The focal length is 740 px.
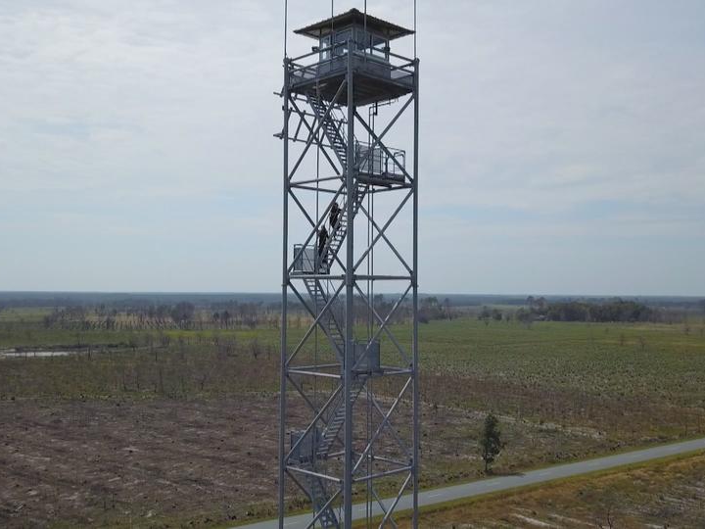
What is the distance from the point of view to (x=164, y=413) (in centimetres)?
6373

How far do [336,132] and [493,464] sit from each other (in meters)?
31.2

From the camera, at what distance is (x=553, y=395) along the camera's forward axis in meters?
76.8

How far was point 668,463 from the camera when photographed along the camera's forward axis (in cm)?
4665

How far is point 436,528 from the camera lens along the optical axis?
33.5 m

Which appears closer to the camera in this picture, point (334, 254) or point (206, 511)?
point (334, 254)

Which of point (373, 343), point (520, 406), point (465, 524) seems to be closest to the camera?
point (373, 343)

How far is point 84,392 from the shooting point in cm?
7434

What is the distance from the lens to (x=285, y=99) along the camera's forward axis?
75.3 ft

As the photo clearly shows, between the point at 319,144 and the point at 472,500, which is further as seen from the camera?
the point at 472,500

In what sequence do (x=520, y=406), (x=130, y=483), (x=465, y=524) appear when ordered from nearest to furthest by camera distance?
(x=465, y=524), (x=130, y=483), (x=520, y=406)

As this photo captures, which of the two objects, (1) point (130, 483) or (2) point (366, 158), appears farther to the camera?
(1) point (130, 483)

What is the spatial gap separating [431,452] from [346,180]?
33.7 m

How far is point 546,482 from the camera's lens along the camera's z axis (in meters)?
42.1

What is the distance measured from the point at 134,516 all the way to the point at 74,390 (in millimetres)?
43284

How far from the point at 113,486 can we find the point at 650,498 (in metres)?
29.5

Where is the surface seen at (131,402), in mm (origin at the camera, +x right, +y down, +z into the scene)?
(-20596, 12825, 68913)

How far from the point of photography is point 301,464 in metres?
23.1

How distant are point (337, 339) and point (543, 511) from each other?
1951 cm

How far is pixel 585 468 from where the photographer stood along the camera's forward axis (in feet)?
150

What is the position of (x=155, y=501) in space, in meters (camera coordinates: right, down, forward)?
(-10.32, 12.36, 38.64)

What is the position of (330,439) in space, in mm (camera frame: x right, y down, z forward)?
(-692, 5496, 23250)

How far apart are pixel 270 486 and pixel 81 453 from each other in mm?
15298
